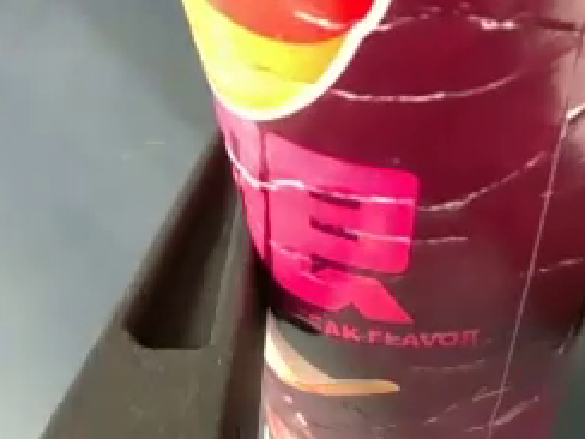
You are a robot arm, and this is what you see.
**Is pixel column 193, row 111 or pixel column 248, row 8 the nearer one? Reply in plain English.**
The nearer one is pixel column 248, row 8.

**Compute the depth of pixel column 29, row 248 in camera coordinates. A rough figure will do. Reply in plain English.**
I'd estimate 26 cm.

**checking depth order, pixel column 61, row 44 or pixel column 451, row 272 nearer the camera? Reply in plain English.**
Pixel column 451, row 272, it seems.

**Give an estimate of the distance between pixel column 61, row 44 and pixel column 29, row 248. A rough figure will do. Reply in plain English.**
About 11 cm apart.

**When you look at this photo, can you tell me which of the two, pixel column 5, row 17 or pixel column 147, row 399, is positioned farther away from the camera that took it? Reply in plain English.**
My answer is pixel column 5, row 17.

**I need the actual distance from pixel column 451, row 272 to pixel column 147, row 399, not the on-screen one. A rough figure will do. Reply in plain English.**
That's roughly 3 cm.

**What's the 3D distance pixel column 248, row 8 to pixel column 193, row 111? A rough figure will do. Reply in plain English.**
Around 23 cm, point to point.

